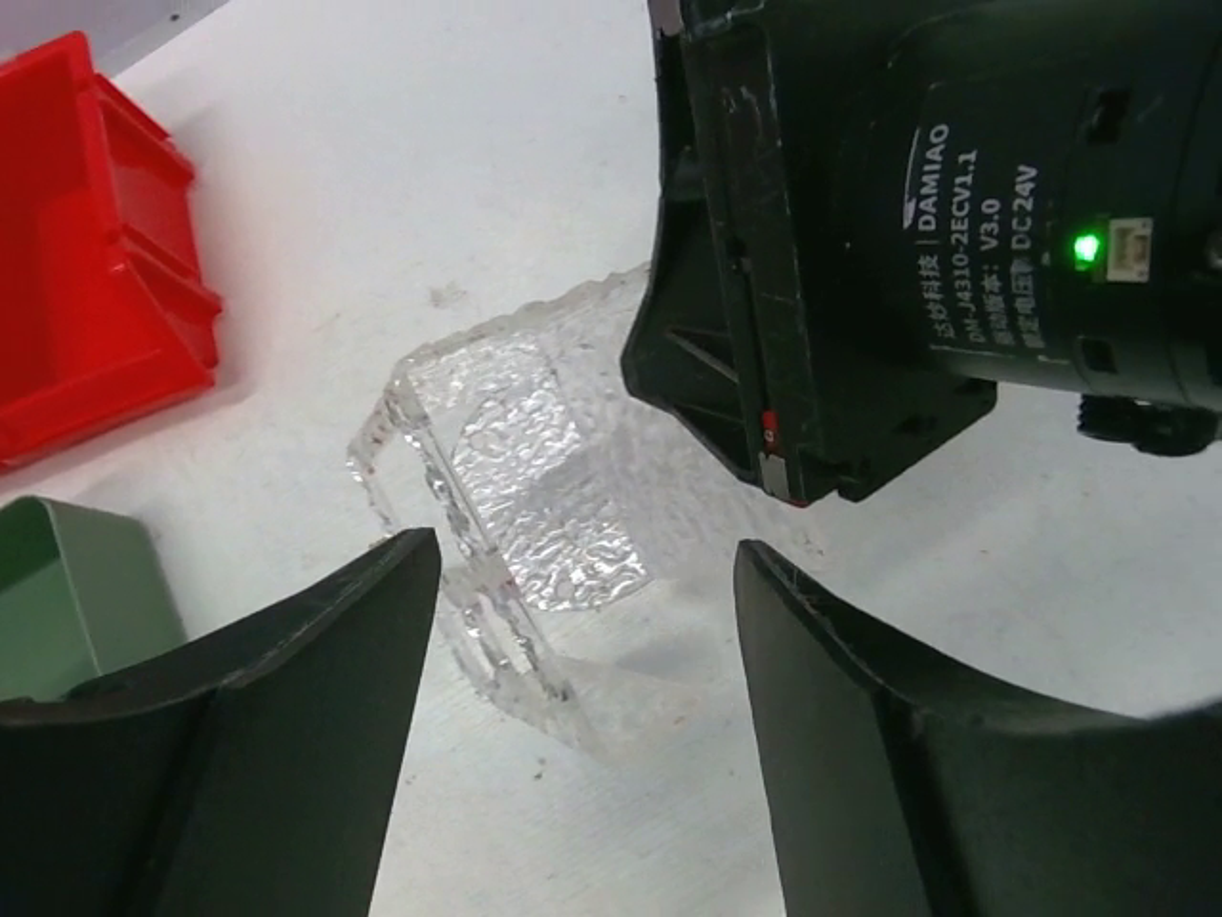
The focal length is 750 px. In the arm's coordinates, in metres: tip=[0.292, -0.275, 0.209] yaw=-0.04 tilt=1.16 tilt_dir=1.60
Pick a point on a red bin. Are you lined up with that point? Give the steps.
Red bin: pixel (146, 354)
Spot straight below the gripper: (665, 619)
Offset right in the image ≈ -0.244 m
Offset up in the image ≈ 0.120 m
Image right, in the arm's axes = (cos(yaw), sin(yaw)) = (cos(-0.04), sin(-0.04)) = (0.999, -0.040)
Image up, in the arm's axes = (-sin(yaw), cos(yaw)) = (0.040, 0.999)
Move = offset right · image right + offset up · image up = -0.244 · (0.999, -0.040) + 0.120 · (0.040, 0.999) = (-0.239, 0.130) m
Target = tip + move = (0.292, -0.275) + (-0.239, 0.130) = (0.053, -0.145) m
Distance to move = √((-0.239)² + 0.130²) = 0.272 m
Lined up (within 0.02 m)? 0.272 ≥ 0.02, so no
